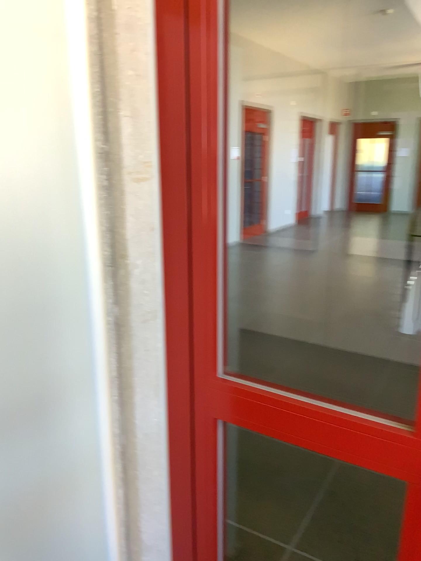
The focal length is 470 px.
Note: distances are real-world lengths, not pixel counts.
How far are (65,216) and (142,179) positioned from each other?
0.17m

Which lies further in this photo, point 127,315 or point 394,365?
point 394,365

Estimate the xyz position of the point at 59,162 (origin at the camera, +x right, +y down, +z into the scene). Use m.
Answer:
(-0.30, -0.22, 0.92)

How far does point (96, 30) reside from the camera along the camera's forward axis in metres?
0.90

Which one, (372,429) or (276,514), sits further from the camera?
(276,514)

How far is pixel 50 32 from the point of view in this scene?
2.84 ft

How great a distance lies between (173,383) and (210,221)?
401 mm

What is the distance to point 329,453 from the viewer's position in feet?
3.09

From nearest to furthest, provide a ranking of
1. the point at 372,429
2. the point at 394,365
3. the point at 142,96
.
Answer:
the point at 372,429
the point at 142,96
the point at 394,365

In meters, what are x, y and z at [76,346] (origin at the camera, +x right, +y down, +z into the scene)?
(-0.29, 0.16, 1.03)

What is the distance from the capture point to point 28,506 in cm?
98

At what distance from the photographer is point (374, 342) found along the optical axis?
3.99 meters

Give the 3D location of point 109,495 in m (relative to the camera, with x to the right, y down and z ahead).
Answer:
(-0.25, 0.55, 1.16)

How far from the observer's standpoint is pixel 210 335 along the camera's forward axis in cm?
101

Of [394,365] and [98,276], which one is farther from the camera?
[394,365]

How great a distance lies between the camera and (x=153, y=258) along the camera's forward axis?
1.00 metres

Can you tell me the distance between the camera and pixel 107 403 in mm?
1076

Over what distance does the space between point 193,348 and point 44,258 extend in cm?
37

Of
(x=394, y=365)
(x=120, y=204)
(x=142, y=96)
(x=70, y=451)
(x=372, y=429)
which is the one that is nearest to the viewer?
(x=372, y=429)

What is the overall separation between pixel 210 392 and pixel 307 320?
12.2 feet

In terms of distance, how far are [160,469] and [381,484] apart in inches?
63.1

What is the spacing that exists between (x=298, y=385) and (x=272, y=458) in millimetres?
940

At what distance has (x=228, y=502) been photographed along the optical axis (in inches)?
85.9
